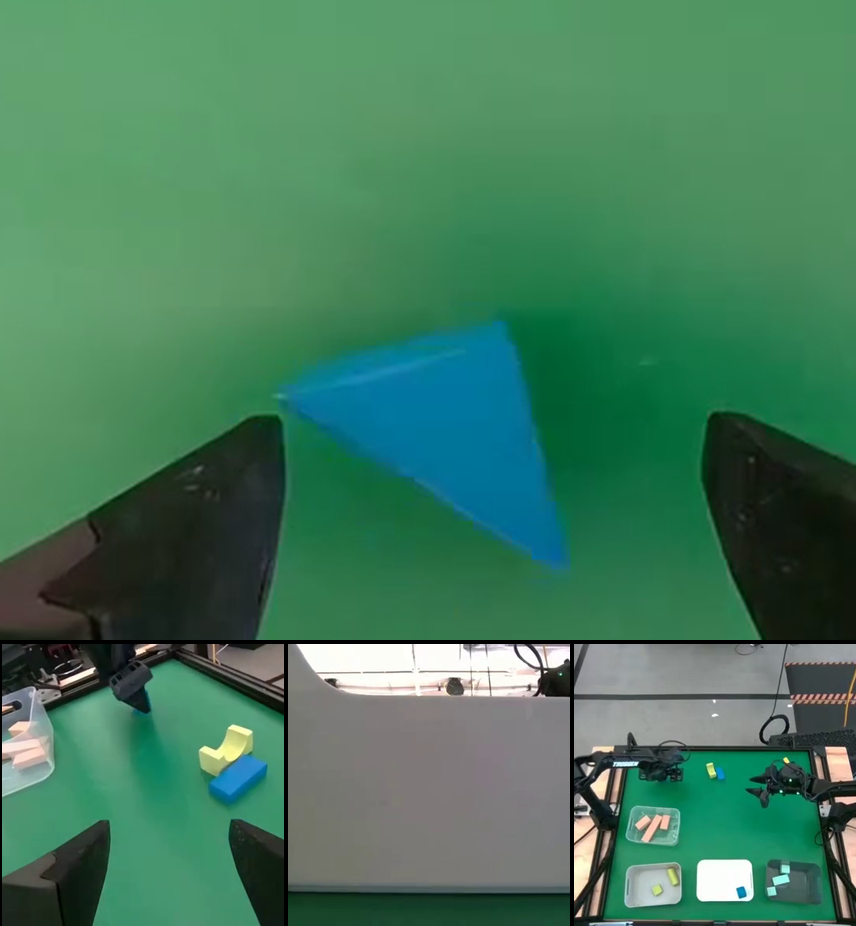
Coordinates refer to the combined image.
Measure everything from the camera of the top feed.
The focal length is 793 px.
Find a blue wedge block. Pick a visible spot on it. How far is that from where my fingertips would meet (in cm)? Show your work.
Where the fingertips would meet: at (494, 462), depth ≈ 11.0 cm
Blue wedge block: at (439, 432), depth ≈ 10.3 cm
Ahead = object depth - fingertip depth = 10.3 - 11.0 = -0.7 cm
Right of the fingertips ≈ -0.8 cm
Down from the fingertips ≈ -0.5 cm
Straight-line distance = √(ahead² + right² + down²) = √((-0.7)² + (-0.8)² + (-0.5)²) = 1.2 cm
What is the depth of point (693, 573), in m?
0.122
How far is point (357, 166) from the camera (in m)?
0.120
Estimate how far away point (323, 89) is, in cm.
11.9
